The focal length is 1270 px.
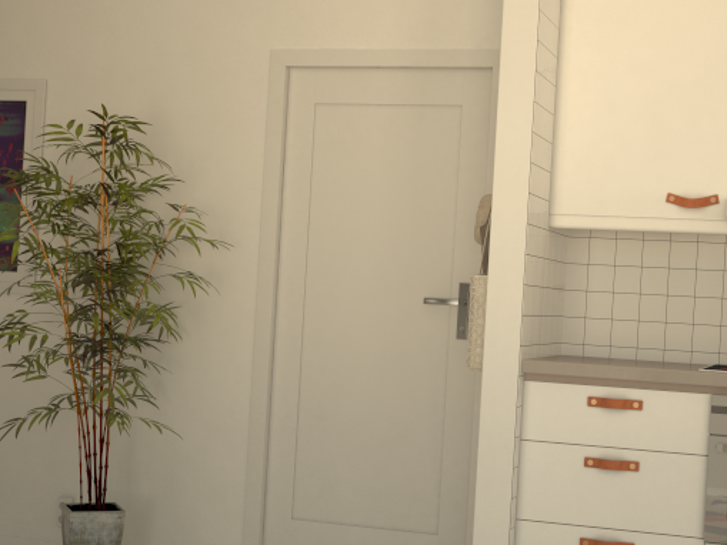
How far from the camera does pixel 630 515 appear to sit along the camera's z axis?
385cm

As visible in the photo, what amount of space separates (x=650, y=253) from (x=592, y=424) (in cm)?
80

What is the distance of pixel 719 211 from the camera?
4.00 m

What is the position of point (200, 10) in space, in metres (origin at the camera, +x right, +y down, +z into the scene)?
(-0.63, -1.03, 5.08)

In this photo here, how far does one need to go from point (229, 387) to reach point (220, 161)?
88 cm

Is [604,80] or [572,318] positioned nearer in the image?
[604,80]

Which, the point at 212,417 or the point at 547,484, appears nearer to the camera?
the point at 547,484

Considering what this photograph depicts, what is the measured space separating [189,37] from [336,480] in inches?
71.9

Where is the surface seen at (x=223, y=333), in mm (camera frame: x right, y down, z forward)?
(-539, 237, 4992)

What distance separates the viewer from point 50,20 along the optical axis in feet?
17.5

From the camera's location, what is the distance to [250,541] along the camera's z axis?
4.91 meters

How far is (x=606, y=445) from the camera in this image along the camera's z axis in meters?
3.88

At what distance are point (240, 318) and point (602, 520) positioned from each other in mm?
1736

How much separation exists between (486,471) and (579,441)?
12.1 inches

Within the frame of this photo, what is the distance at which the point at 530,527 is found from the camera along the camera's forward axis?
156 inches

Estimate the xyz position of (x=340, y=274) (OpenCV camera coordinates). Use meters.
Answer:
(-0.08, 0.01, 4.87)

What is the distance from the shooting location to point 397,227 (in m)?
4.79

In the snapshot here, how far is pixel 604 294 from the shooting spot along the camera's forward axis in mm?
4460

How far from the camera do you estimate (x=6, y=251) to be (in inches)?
210

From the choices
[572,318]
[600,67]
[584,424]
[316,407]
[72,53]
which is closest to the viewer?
[584,424]

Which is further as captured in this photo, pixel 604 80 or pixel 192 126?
pixel 192 126

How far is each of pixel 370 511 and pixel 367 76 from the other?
165 cm

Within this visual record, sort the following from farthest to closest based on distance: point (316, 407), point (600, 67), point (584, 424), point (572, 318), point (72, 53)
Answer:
point (72, 53), point (316, 407), point (572, 318), point (600, 67), point (584, 424)
